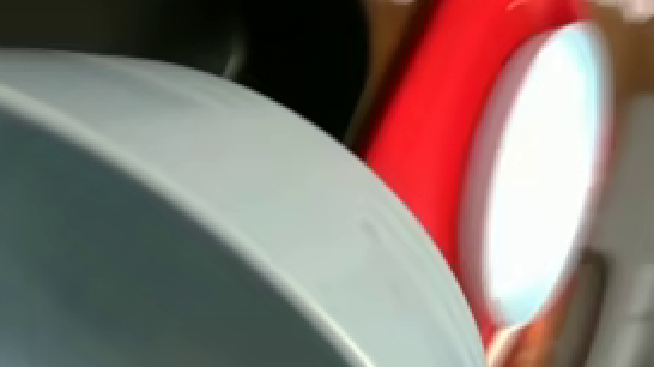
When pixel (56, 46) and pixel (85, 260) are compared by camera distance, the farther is pixel (56, 46).
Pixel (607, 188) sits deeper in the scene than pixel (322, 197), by 0.565 metres.
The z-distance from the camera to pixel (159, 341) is 0.130 metres.
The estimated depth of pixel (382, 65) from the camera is 0.308 metres.
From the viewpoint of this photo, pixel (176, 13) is 0.223 metres away.
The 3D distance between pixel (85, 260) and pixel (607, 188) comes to 0.596 metres.
